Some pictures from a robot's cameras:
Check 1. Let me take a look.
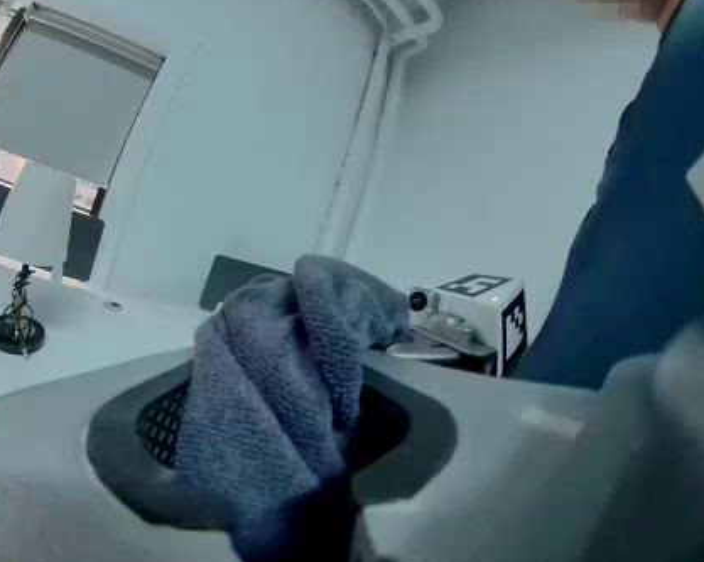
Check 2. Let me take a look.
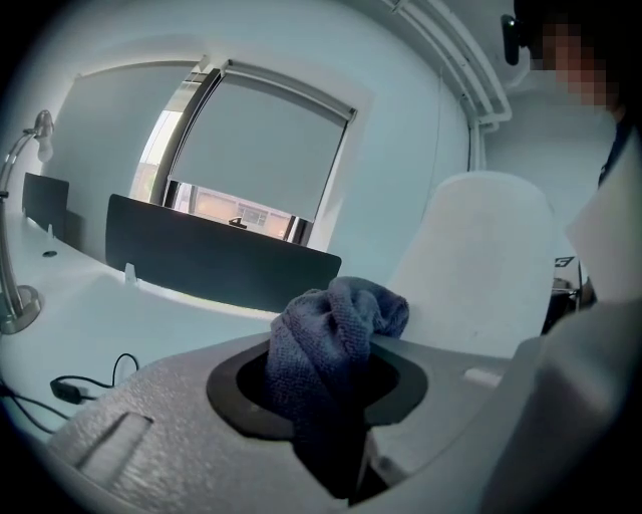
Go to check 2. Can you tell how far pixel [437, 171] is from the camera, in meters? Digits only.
0.74

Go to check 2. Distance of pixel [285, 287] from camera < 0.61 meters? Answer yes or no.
yes

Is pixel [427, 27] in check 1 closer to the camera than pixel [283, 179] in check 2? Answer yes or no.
no

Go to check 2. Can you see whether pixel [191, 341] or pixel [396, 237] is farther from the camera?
pixel [396, 237]

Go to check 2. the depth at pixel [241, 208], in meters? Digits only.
0.93

